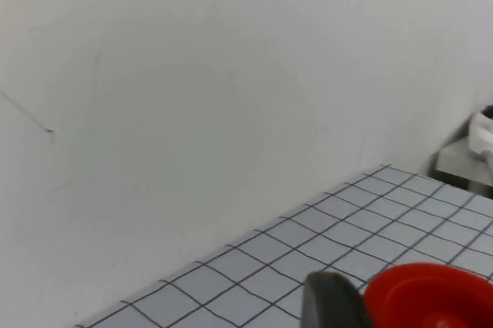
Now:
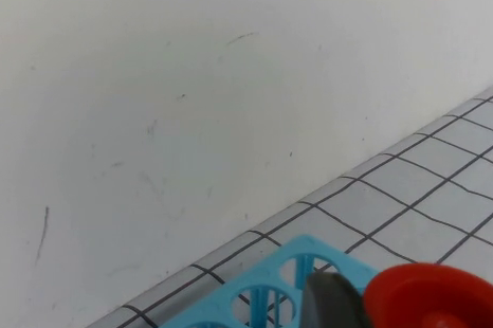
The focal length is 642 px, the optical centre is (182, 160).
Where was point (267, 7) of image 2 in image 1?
[86, 163]
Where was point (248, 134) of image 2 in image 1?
[74, 251]
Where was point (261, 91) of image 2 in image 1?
[84, 219]
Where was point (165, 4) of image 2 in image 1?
[3, 165]
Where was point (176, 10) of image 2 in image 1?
[12, 168]
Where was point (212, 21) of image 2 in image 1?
[41, 174]
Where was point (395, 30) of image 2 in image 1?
[197, 172]
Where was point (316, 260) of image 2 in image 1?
out of view
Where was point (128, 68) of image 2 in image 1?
out of view
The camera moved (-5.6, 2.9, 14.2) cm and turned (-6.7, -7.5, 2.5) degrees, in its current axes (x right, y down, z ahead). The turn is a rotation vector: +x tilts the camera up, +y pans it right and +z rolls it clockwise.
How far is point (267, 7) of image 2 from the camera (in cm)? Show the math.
In image 1: (86, 163)
Lens distortion: small
Corrected for the turn = (86, 163) rotated by (6.7, 7.5, -2.5) degrees = (169, 90)
Shift in x = 169 - 267 = -98 px
Pixels from centre = 169 - 182 = -13 px
Depth = (focal length × move right - pixels from centre × move ahead) / shift = (642 × (-5.6) - (-13) × 14.2) / (-98) = (-3595.2 - (-184.6)) / (-98) = -3410.6 / (-98) = 34.8 cm
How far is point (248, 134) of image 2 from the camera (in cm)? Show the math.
In image 1: (74, 251)
Lens distortion: small
Corrected for the turn = (74, 251) rotated by (6.7, 7.5, -2.5) degrees = (162, 177)
Shift in x = 162 - 248 = -86 px
Pixels from centre = 162 - 182 = -20 px
Depth = (focal length × move right - pixels from centre × move ahead) / shift = (642 × (-5.6) - (-20) × 14.2) / (-86) = (-3595.2 - (-284)) / (-86) = -3311.2 / (-86) = 38.5 cm
